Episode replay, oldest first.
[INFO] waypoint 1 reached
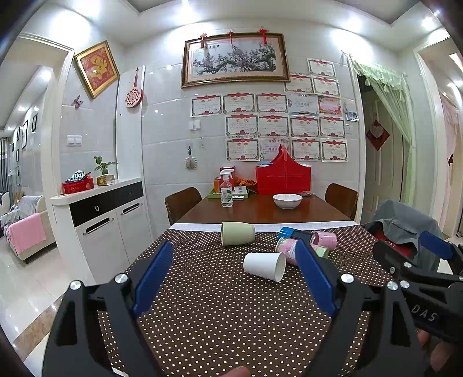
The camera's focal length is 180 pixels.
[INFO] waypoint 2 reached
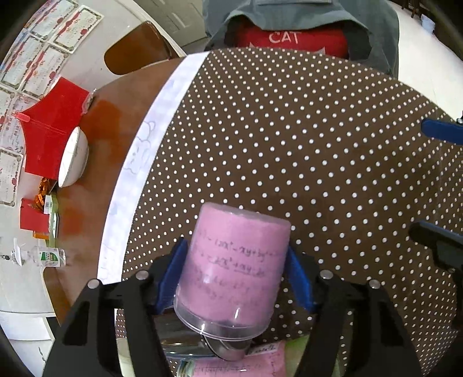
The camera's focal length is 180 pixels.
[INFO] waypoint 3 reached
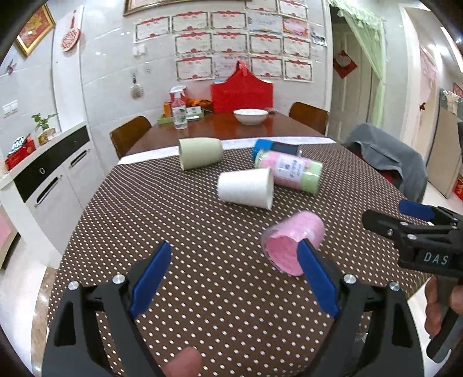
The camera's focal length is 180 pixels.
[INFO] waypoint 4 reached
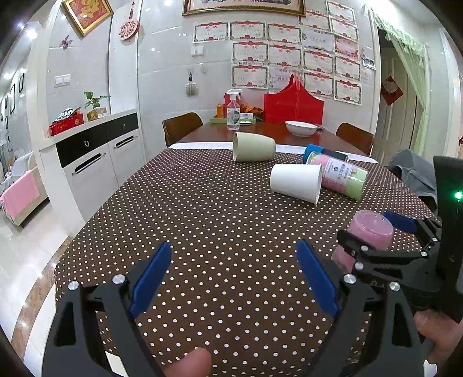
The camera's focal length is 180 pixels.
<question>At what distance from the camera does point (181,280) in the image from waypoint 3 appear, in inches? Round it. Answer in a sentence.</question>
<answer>It's about 8 inches away.</answer>
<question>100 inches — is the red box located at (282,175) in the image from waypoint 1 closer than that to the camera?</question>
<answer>yes</answer>
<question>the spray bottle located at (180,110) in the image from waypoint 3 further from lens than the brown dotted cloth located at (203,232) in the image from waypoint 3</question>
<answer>yes</answer>
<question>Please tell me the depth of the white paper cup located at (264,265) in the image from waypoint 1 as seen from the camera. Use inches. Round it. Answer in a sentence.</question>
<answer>It's roughly 15 inches from the lens.</answer>
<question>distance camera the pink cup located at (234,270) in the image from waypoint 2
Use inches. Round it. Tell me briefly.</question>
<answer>Roughly 3 inches.</answer>
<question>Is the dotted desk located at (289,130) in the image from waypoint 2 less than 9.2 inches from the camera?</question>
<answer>yes</answer>
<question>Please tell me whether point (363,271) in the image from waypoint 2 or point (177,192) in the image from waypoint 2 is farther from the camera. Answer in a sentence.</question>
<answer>Point (177,192) in the image from waypoint 2 lies farther out.</answer>
